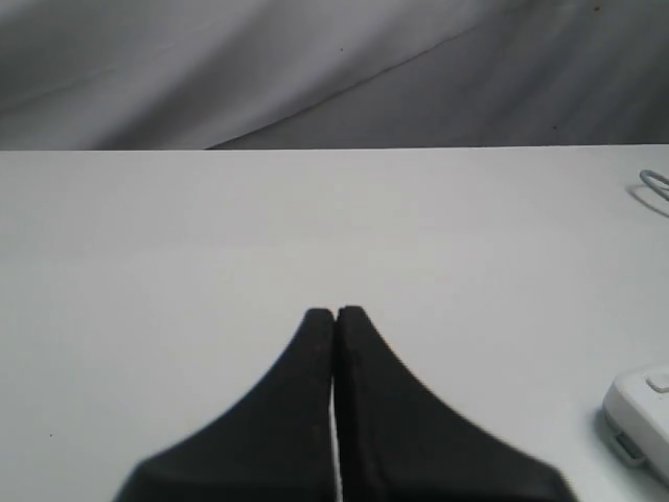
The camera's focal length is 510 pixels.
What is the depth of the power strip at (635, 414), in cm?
28.7
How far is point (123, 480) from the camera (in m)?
0.283
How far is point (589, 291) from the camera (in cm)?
43.6
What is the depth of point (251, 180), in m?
0.600
